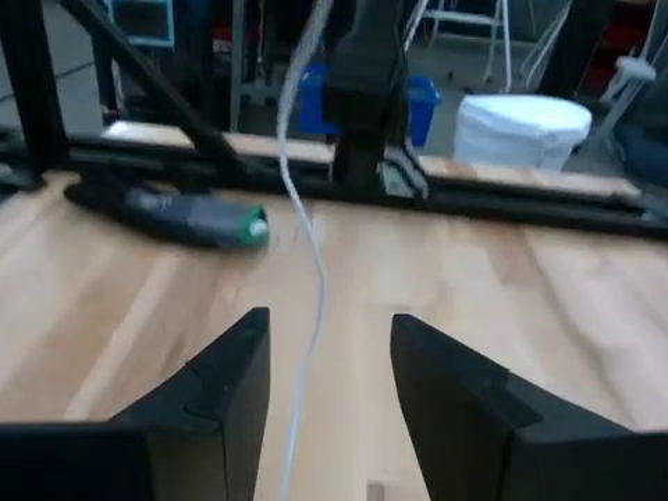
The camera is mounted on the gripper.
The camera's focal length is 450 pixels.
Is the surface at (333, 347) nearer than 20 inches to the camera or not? yes
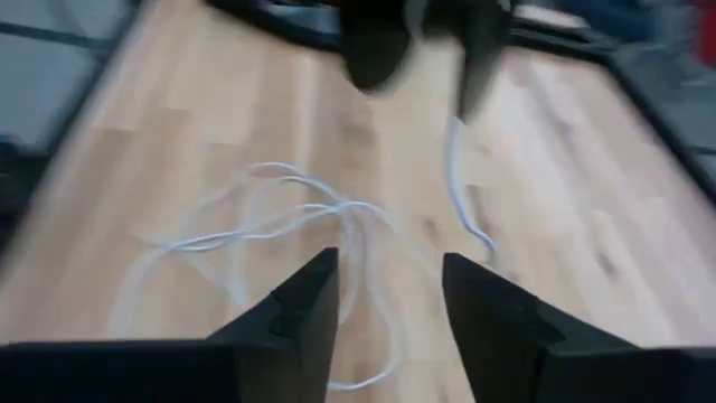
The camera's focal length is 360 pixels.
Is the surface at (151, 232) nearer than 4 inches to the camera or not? no
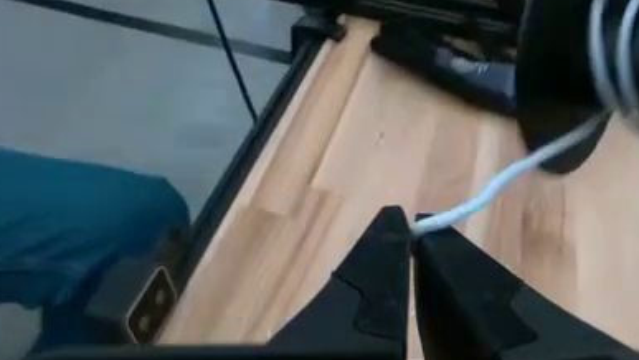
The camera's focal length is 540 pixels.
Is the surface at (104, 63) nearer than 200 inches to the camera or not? yes
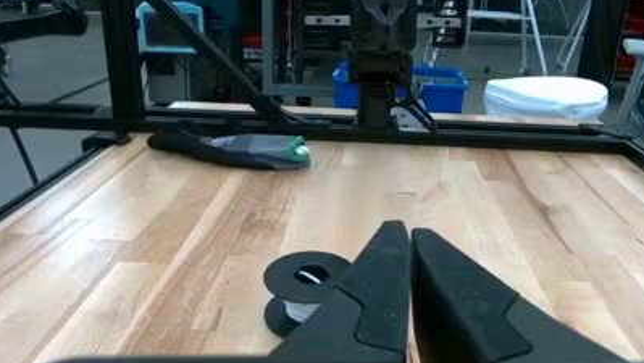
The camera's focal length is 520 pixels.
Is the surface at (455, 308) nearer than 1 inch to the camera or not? no
